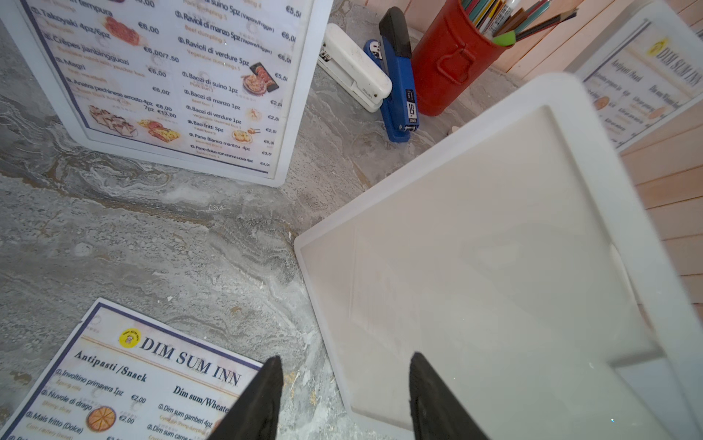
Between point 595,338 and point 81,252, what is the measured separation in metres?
0.310

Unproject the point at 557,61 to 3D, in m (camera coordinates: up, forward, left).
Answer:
(0.319, 0.512, -0.442)

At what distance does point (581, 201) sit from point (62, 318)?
30.8cm

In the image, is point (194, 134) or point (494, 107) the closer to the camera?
point (494, 107)

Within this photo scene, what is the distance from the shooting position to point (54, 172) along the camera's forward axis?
0.630ft

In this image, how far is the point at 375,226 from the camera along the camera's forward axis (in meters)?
0.165

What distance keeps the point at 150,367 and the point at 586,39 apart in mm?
804

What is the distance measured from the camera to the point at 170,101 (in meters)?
0.175

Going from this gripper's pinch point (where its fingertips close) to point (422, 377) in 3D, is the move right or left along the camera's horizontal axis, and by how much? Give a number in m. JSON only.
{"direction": "right", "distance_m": 0.025}

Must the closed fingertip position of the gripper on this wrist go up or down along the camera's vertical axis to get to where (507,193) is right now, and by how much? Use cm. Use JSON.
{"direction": "up", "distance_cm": 6.4}

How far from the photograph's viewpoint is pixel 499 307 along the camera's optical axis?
0.381ft

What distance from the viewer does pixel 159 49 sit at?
14.9cm

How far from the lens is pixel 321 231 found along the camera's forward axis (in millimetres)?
206

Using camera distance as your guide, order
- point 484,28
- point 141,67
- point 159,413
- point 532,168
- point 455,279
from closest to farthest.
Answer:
point 532,168 → point 455,279 → point 141,67 → point 159,413 → point 484,28

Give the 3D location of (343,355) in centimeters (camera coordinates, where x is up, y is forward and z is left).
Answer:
(-10.5, 21.3, 0.2)

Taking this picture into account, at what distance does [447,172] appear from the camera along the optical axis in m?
0.125

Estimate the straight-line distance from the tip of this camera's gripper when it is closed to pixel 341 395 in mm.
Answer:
162

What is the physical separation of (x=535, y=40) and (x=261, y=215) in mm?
600

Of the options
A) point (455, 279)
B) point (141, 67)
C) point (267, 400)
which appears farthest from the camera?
point (141, 67)

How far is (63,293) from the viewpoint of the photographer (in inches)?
6.98

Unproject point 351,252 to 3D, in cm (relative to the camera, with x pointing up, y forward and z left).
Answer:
(-1.9, 18.5, -0.5)

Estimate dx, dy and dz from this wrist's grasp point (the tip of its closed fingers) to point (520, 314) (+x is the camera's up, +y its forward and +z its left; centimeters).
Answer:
(1.3, 1.5, -7.8)

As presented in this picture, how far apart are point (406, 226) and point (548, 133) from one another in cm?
7.6

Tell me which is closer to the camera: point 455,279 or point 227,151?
point 455,279

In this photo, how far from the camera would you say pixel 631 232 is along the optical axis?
0.084m

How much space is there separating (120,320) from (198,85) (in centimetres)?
17.1

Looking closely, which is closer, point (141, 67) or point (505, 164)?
point (505, 164)
